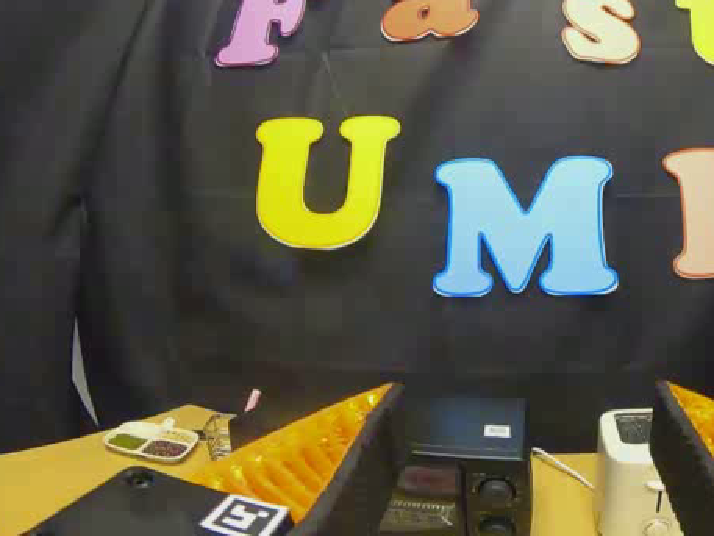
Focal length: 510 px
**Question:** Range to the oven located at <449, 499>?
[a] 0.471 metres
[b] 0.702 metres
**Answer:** a

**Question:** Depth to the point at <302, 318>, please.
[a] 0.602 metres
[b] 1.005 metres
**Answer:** b

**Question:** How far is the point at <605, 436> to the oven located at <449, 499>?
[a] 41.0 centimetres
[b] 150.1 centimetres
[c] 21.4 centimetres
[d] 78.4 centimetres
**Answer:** c

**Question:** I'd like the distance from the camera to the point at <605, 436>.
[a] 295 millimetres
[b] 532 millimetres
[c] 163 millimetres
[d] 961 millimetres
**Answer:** b

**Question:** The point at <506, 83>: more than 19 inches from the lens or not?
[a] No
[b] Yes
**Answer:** b

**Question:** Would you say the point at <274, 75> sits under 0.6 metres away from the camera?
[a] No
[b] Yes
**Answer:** a

